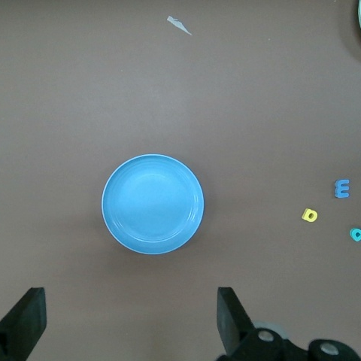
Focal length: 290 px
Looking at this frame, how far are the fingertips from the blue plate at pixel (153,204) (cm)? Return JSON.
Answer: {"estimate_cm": 42.0}
